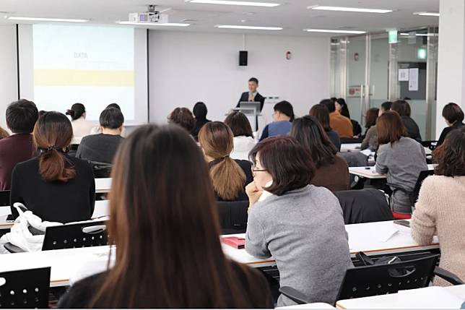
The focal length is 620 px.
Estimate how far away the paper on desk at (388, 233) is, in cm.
377.9
